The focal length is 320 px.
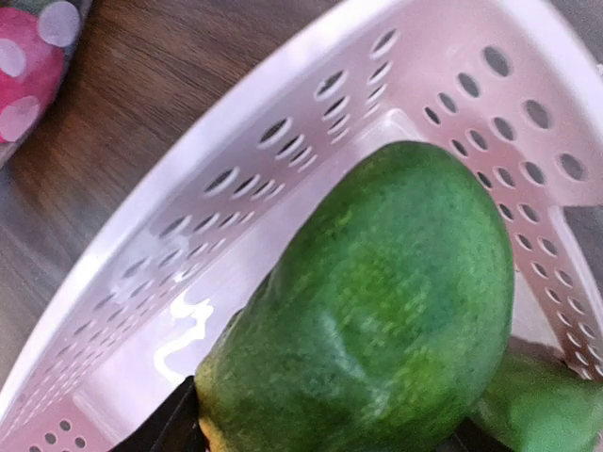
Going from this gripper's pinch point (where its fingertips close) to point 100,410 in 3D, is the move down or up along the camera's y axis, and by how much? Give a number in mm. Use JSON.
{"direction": "down", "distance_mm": 69}

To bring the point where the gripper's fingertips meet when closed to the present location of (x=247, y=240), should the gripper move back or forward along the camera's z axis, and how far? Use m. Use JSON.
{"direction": "forward", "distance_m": 0.041}

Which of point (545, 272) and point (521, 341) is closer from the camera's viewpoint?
point (545, 272)

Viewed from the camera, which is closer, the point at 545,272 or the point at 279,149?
the point at 279,149

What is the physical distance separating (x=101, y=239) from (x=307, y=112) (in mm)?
51

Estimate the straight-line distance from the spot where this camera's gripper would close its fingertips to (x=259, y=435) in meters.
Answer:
0.04

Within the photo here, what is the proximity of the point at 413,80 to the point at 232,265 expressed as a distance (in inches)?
3.99

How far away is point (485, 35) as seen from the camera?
0.05 m

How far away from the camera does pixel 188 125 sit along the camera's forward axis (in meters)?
0.14

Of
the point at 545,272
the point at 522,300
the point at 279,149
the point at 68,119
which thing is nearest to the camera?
the point at 279,149

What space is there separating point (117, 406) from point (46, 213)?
0.13 m

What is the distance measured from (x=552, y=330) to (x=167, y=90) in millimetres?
223

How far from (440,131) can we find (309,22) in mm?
77

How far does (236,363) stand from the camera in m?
0.07

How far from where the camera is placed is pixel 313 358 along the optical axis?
0.06m

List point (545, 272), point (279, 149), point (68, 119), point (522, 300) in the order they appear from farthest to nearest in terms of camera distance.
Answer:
point (68, 119) > point (522, 300) > point (545, 272) > point (279, 149)

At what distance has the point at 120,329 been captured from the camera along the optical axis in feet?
0.37

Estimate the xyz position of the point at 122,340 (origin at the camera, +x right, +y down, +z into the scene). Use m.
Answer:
(-0.095, 0.060, 0.139)

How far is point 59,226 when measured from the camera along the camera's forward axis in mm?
149

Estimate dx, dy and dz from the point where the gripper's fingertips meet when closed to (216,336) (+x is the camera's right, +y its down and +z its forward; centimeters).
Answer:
(-4.4, -0.2, 4.7)

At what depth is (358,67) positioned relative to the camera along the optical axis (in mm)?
62

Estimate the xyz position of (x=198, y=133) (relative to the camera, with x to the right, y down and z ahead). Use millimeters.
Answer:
(-18, -15, 51)

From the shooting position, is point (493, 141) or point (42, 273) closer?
point (493, 141)

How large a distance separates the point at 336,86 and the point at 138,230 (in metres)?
0.05

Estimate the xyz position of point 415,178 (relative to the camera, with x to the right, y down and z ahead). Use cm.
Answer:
(2.1, -0.9, 6.0)

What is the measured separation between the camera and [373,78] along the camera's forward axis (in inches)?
2.99

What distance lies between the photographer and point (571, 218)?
0.214ft
